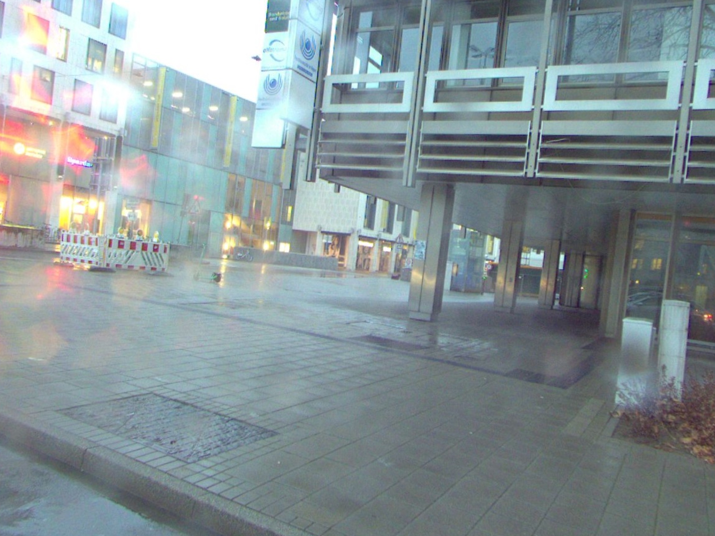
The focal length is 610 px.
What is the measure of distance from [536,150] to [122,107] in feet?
161

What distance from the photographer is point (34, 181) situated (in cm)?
5062

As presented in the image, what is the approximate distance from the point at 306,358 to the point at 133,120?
5621 centimetres

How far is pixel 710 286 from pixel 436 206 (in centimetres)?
645

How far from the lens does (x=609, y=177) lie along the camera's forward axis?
36.3ft

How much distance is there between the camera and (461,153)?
1349 centimetres

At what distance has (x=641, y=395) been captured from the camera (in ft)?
20.6

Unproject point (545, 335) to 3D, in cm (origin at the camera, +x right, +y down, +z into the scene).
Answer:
(420, 147, 1377)

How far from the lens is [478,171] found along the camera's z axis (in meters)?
12.3

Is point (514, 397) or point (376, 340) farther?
point (376, 340)

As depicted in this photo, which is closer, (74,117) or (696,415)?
(696,415)

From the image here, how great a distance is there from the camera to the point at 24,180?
49.9m

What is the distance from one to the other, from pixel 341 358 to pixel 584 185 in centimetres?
677

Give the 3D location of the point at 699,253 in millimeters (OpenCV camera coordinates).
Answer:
(7839, -316, 14134)

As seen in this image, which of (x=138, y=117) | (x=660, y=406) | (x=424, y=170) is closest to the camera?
(x=660, y=406)

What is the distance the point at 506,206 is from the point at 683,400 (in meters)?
10.7

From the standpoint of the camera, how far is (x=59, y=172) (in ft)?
160

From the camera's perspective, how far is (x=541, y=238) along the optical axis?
2952 cm

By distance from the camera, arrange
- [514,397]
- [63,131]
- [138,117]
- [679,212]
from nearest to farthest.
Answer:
[514,397], [679,212], [63,131], [138,117]

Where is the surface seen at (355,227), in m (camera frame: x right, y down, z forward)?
(-0.28, -4.85, 75.01)

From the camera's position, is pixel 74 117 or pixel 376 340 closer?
pixel 376 340

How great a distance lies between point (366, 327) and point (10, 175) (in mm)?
46764

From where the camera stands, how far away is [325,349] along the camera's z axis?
8.89 m
